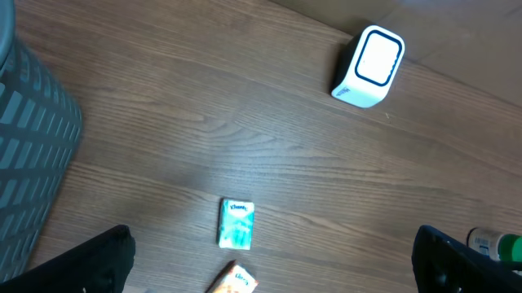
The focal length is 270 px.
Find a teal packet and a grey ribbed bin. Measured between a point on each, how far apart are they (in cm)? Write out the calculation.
Teal packet: pixel (236, 219), depth: about 41.9 cm
Grey ribbed bin: pixel (41, 113), depth: about 24.6 cm
Offset across the image: about 22.2 cm
Depth offset = 41.9 - 24.6 = 17.3 cm
Total distance = sqrt(offset across the image^2 + depth offset^2) = sqrt(22.2^2 + 17.3^2) = 28.1 cm
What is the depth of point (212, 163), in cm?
44.5
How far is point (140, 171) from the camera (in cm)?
41.5
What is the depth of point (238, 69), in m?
0.473
